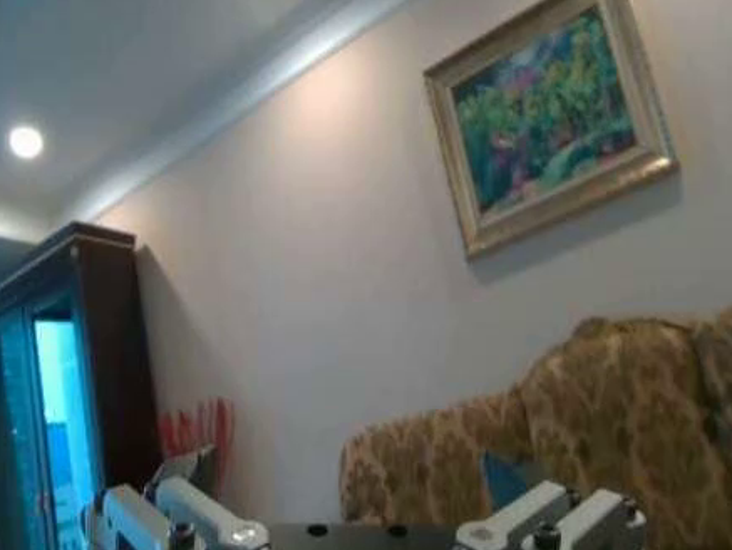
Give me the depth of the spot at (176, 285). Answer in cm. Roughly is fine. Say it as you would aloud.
Two hundred ninety-five centimetres
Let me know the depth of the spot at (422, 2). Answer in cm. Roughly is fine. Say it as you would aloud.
Two hundred forty-seven centimetres
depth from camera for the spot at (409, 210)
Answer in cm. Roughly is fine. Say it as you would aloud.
Two hundred forty-one centimetres
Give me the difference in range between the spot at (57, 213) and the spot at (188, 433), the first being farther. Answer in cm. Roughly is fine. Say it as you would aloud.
Eighty-five centimetres
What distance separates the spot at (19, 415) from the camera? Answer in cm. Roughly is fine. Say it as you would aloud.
Two hundred eighty-eight centimetres
